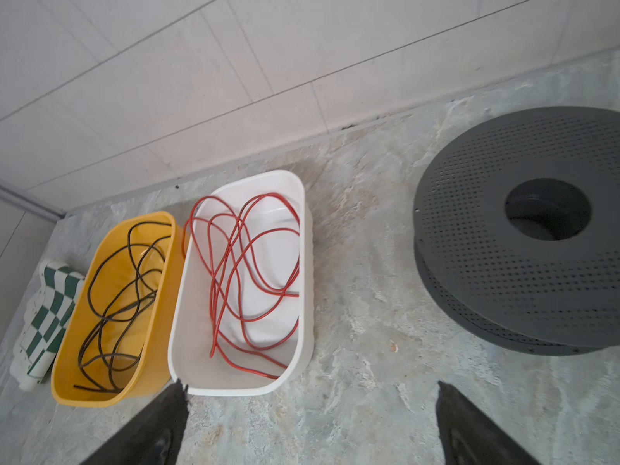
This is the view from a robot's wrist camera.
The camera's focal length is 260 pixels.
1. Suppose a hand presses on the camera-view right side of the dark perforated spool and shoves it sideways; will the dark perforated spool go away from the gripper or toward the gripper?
Toward the gripper.
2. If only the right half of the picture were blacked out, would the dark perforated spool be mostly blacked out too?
Yes.
